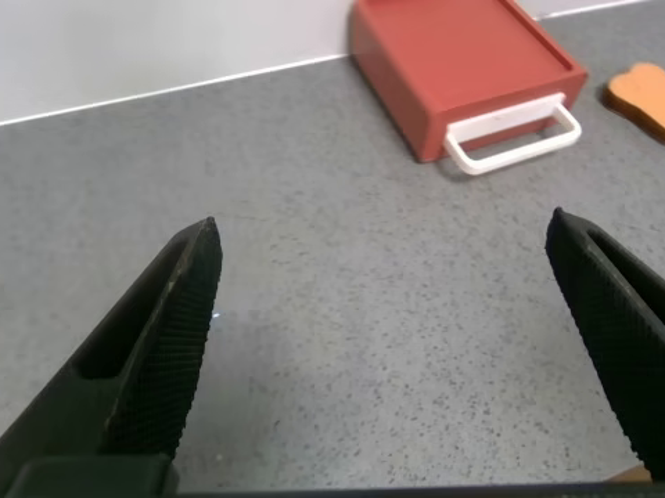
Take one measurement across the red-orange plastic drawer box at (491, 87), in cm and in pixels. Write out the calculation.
Actual span ≈ 23.5 cm
Edge pixels: (373, 87), (581, 87)
Apparent span = 581 - 373 = 208 px
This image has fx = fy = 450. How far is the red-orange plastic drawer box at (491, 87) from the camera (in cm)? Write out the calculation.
Distance from the camera = focal length × actual span / apparent span = 450 × 23.5 / 208 = 50.8 cm
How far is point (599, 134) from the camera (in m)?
0.545
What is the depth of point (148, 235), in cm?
45.1
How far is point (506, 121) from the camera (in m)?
0.491
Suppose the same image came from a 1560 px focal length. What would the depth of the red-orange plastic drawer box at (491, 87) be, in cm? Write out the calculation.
Distance from the camera = focal length × actual span / apparent span = 1560 × 23.5 / 208 = 176.2 cm
